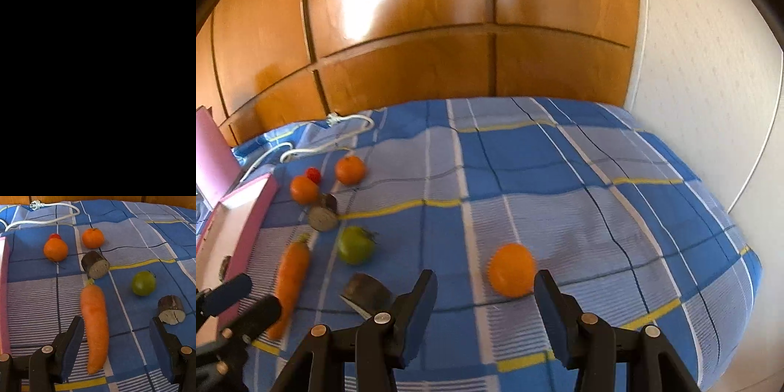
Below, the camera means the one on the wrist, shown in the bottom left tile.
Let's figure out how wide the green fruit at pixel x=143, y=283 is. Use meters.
Probably around 0.032 meters.
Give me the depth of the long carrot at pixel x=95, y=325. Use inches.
It's roughly 5.7 inches from the lens.
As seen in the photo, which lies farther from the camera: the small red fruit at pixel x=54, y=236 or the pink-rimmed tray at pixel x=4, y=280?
The small red fruit sits farther back.
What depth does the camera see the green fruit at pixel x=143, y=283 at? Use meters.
The green fruit at pixel x=143, y=283 sits about 0.187 meters away.
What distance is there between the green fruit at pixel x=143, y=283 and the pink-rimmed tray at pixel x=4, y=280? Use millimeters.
Around 191 millimeters, point to point.
